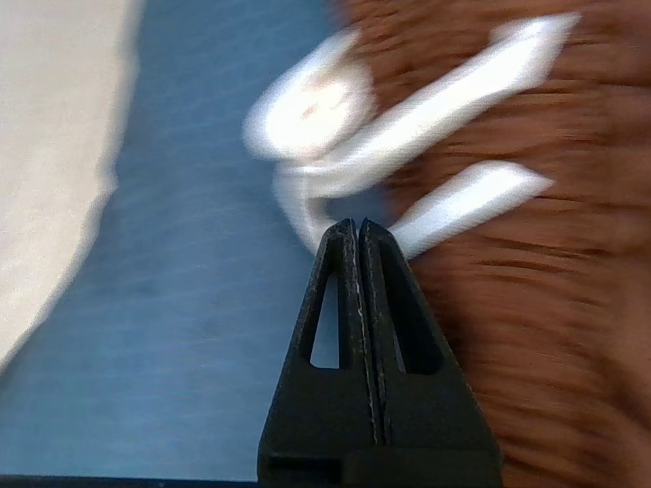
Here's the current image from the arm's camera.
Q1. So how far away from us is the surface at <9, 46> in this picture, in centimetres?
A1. 83.4 centimetres.

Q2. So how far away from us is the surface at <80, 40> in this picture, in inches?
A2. 33.0 inches.

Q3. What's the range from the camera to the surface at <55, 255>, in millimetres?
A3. 820 millimetres.

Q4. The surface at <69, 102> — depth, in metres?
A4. 0.833 metres.

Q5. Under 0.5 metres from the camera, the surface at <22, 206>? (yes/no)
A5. No.

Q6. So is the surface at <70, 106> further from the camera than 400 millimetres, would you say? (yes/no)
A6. Yes.

